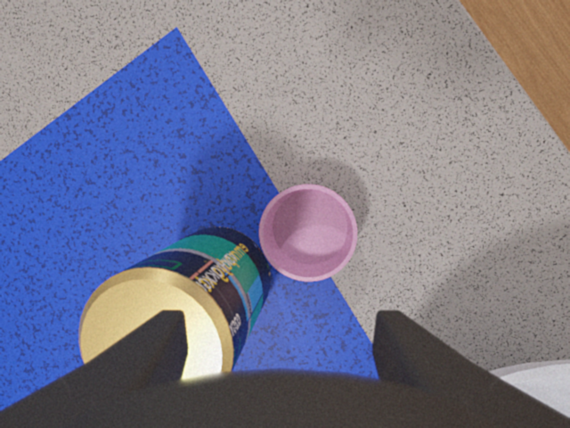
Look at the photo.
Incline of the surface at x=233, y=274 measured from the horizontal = 90°
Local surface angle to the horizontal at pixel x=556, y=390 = 51°
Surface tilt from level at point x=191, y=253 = 90°
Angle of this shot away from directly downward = 11°
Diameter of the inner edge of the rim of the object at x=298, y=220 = 0.056 m
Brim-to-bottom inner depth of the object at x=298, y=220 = 0.020 m
